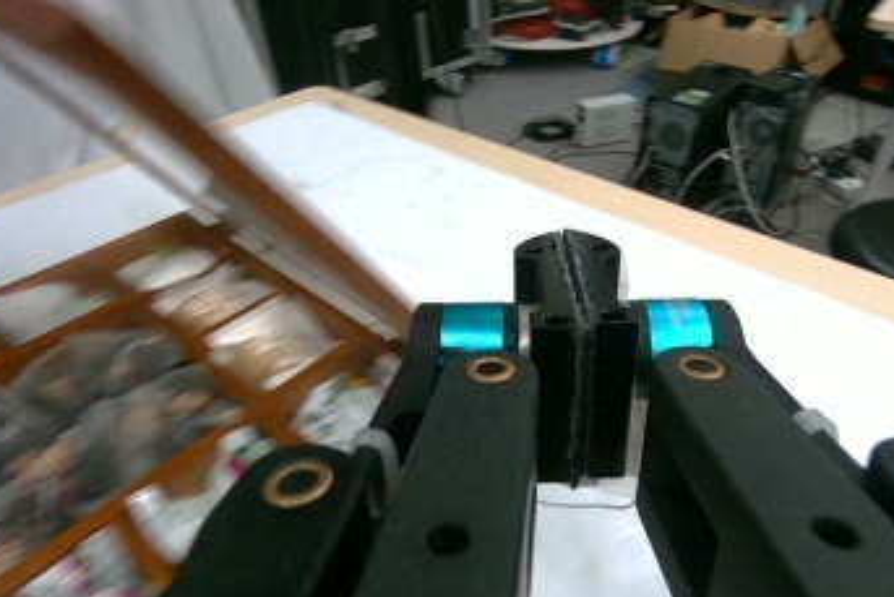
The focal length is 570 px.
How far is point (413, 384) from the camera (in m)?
0.087
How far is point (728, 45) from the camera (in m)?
2.260
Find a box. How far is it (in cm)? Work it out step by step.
Position in the image: (702, 37)
Endpoints: (663, 39), (835, 43)
Span in pixels = √((835 − 663)² + (43 − 39)²) = 172 px
Physical span ≈ 72.4 cm
Depth = focal length × physical span / span in pixels = 570 × 72.4 / 172 = 239.9 cm
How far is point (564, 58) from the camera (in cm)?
282.6
